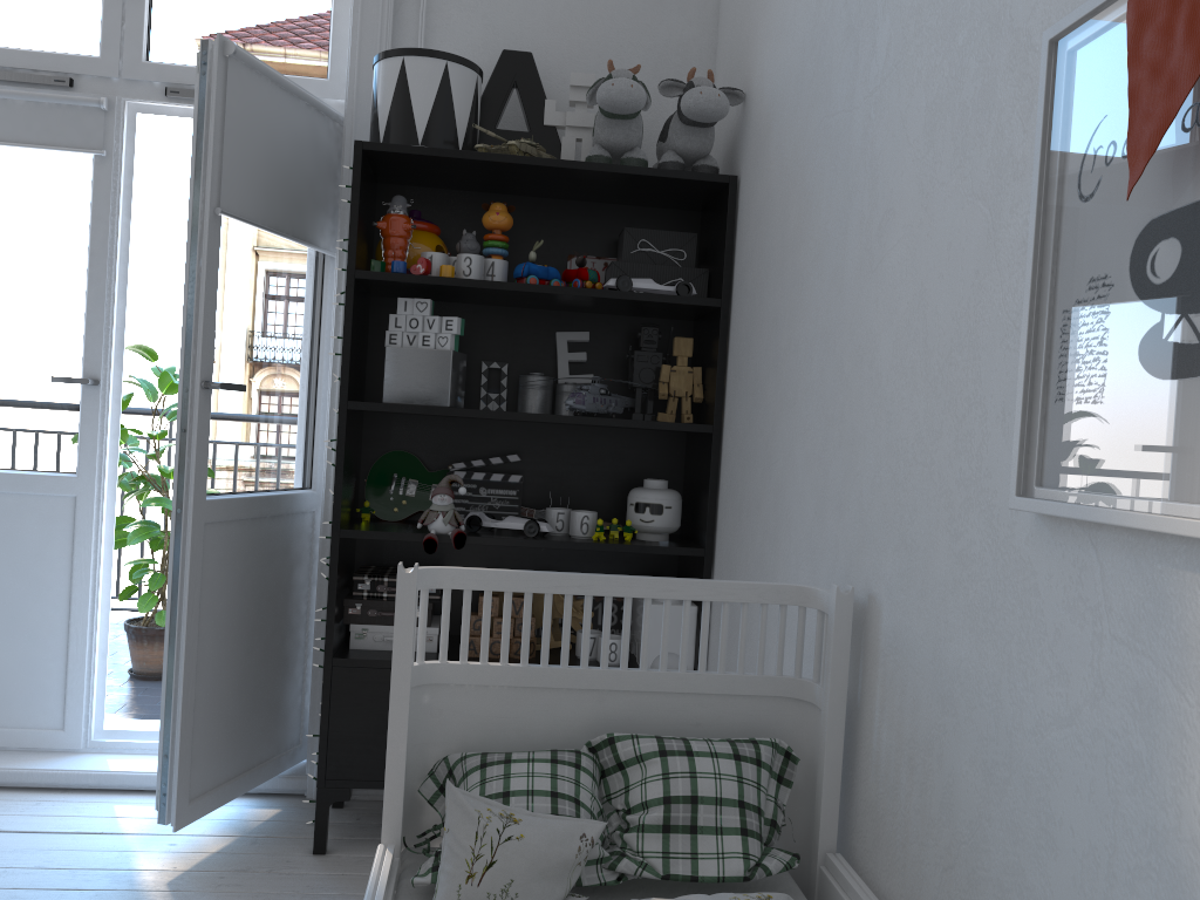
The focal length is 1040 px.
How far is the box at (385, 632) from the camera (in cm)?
263.7
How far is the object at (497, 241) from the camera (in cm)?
257.0
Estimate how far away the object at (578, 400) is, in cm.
263.6
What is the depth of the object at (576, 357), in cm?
278.7
